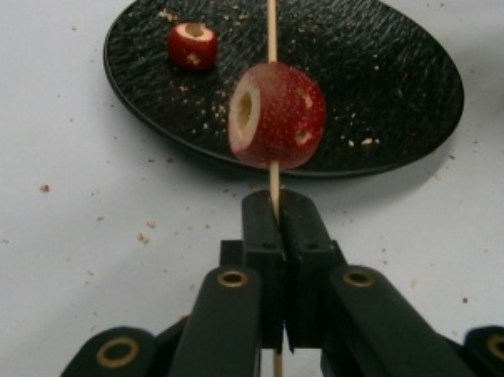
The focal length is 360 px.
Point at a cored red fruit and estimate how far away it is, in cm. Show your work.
Pixel: (277, 104)
Endpoints: (277, 62), (277, 160)
Apparent span = 160 - 62 = 98 px
True span ≈ 2.3 cm
Depth = focal length · true span / apparent span = 360 · 2.3 / 98 = 8.4 cm
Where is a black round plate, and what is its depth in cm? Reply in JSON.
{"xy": [381, 67], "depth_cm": 23.3}
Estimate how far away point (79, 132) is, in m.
0.19
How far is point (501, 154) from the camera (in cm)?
20.8
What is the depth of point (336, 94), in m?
0.21
